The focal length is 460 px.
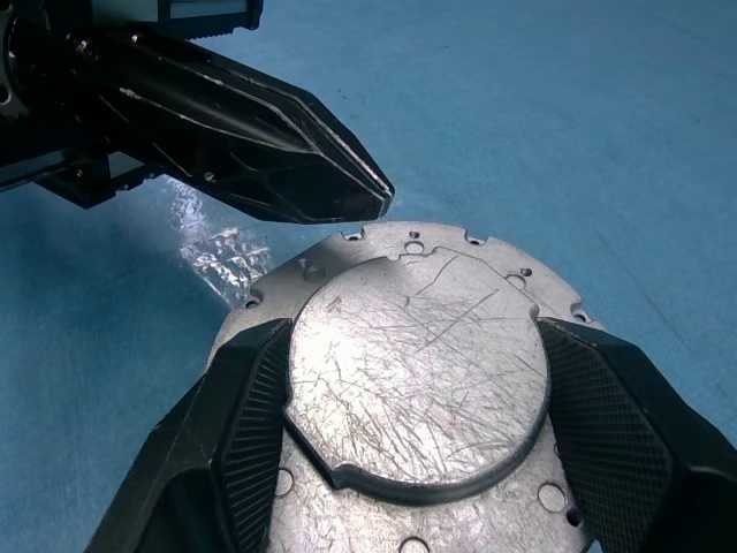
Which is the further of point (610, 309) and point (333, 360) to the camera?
point (610, 309)

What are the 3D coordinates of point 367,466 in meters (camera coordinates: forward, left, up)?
(0.080, -0.001, -0.033)

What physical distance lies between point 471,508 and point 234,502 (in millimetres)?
41

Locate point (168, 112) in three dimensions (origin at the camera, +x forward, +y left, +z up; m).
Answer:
(0.094, 0.041, 0.035)

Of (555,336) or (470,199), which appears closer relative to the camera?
(555,336)

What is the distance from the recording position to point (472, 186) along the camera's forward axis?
0.193 m

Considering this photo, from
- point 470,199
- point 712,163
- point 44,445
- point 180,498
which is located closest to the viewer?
point 180,498

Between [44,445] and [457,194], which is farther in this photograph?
[457,194]

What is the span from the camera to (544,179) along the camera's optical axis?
20.0 centimetres

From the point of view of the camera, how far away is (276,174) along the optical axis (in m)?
0.099

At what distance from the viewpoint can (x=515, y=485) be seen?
0.082 meters

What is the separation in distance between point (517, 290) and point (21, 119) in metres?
0.117

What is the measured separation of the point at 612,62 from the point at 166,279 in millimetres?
280

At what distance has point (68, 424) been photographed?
125 millimetres

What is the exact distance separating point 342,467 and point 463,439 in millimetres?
23

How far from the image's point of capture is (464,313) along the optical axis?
10.2cm

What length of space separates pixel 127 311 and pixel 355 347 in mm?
92

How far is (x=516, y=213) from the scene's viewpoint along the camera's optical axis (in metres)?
0.185

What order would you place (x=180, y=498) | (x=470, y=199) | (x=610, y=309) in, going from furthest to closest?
(x=470, y=199) > (x=610, y=309) > (x=180, y=498)

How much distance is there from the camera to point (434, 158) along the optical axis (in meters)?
0.204

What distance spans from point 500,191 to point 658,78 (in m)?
0.158

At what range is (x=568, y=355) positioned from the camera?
0.288ft

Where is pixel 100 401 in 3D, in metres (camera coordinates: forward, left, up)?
(0.129, 0.076, -0.036)
